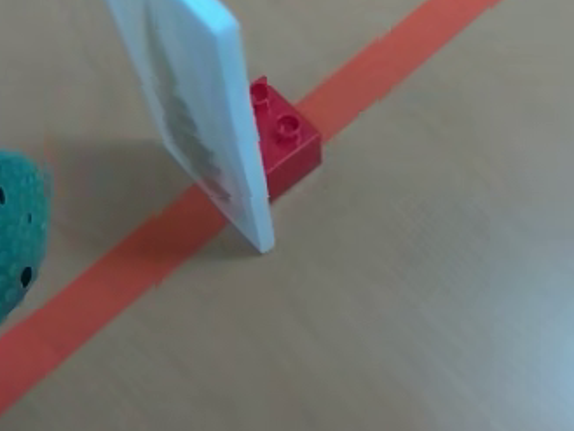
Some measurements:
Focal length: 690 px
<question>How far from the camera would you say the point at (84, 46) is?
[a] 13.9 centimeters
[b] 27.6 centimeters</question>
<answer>b</answer>
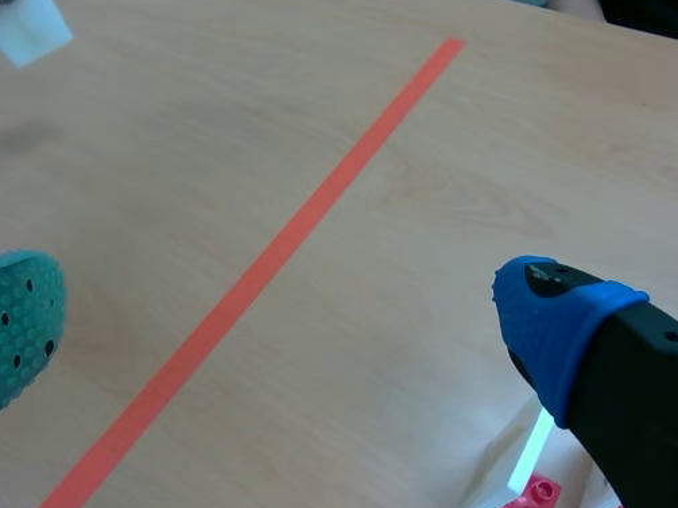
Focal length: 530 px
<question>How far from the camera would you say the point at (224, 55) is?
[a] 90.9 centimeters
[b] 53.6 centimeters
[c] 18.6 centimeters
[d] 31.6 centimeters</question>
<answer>b</answer>
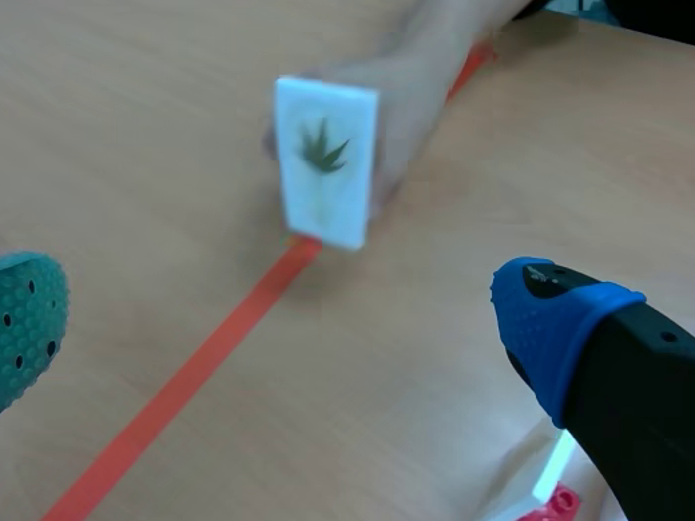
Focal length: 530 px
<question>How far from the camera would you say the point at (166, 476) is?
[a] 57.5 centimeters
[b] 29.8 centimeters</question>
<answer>b</answer>
